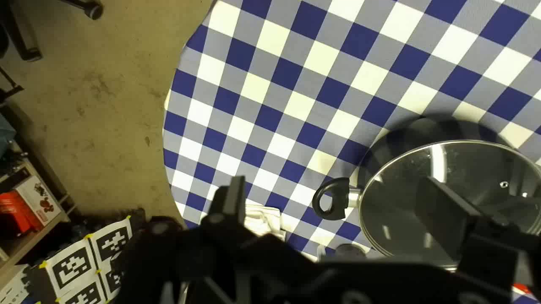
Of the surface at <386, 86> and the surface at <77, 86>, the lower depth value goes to the surface at <386, 86>.
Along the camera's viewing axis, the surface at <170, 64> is 136 centimetres out.
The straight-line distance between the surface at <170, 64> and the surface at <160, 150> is 47 centimetres.
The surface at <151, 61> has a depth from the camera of 137 centimetres.
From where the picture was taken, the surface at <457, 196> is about 14 centimetres away.
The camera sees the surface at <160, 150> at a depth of 161 centimetres.
